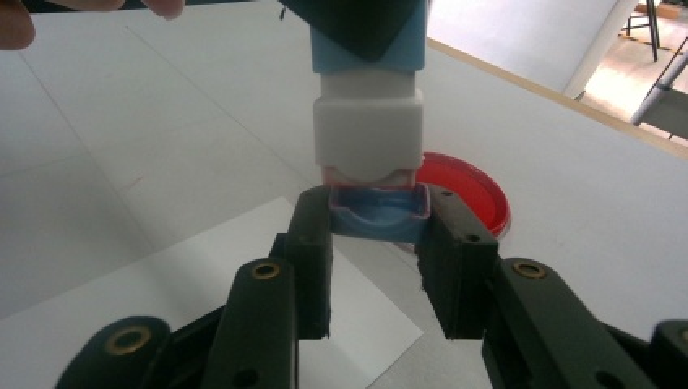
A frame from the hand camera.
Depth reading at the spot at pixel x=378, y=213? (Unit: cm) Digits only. 8.1
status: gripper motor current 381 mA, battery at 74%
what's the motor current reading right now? 381 mA
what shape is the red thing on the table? round, like a dish or lid
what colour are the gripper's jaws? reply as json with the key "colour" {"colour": "black"}
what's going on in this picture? a gripper is holding a small blue and white object above a light tabletop, with a red round thing and a sheet of white paper behind it and someone's fingers at the top left.
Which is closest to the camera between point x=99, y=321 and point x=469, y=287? point x=469, y=287
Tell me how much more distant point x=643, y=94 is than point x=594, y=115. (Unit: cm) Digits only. 186.8
